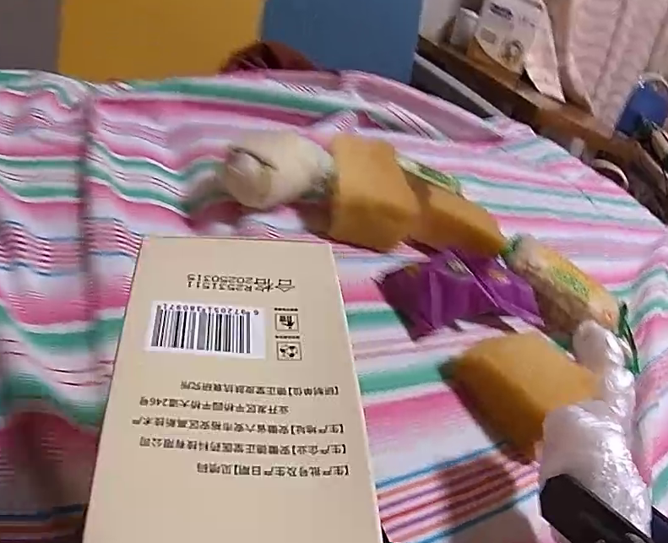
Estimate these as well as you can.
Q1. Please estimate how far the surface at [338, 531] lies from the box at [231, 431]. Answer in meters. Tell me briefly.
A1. Straight line: 0.027 meters.

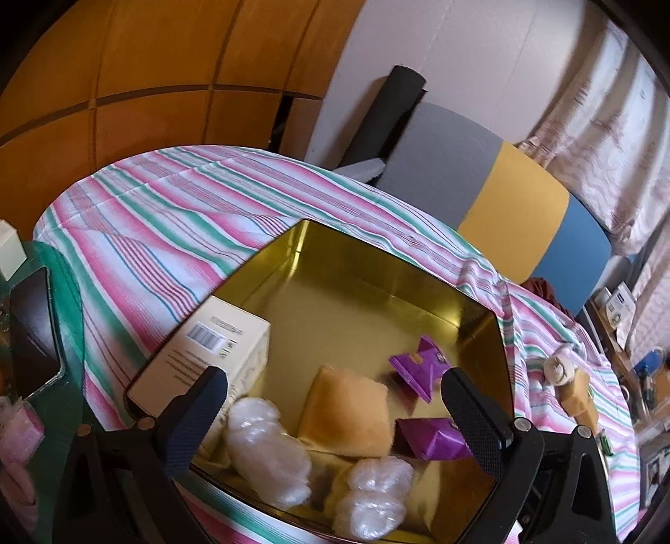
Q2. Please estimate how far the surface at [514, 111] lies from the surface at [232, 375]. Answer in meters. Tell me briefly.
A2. Straight line: 1.405 meters.

